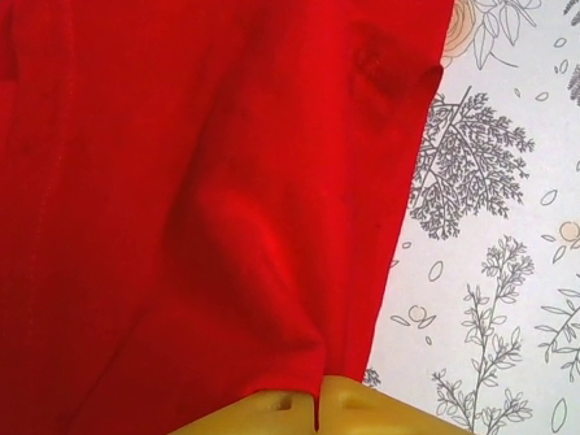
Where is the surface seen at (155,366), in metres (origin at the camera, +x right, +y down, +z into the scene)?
(-0.041, 0.045, 0.155)

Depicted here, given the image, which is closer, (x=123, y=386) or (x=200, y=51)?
(x=123, y=386)

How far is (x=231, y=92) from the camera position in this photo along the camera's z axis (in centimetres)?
17.6

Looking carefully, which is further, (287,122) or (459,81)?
(459,81)

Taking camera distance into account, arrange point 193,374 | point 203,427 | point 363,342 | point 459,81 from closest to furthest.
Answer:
point 203,427
point 193,374
point 363,342
point 459,81

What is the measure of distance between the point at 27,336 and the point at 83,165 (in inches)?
2.33

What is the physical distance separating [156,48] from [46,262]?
3.37 inches

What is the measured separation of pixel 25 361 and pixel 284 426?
0.124 metres

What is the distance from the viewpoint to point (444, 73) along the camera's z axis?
19.5 centimetres

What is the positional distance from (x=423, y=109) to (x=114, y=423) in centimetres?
15.0

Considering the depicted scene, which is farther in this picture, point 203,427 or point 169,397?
point 169,397

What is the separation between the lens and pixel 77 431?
159 mm

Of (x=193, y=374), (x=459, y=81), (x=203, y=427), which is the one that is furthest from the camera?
(x=459, y=81)

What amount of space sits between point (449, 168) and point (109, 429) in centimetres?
14.6

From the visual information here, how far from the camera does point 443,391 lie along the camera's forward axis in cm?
17.2

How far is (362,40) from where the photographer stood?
0.187m

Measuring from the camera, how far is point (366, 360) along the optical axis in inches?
6.82

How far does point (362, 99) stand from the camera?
0.185 m

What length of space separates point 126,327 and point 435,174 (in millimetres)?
121

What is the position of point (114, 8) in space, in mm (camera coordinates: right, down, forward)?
(-66, -78, 190)

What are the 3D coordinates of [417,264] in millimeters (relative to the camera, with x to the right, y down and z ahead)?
(46, 17, 181)

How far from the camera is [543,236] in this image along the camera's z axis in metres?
0.181

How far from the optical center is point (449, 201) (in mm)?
185
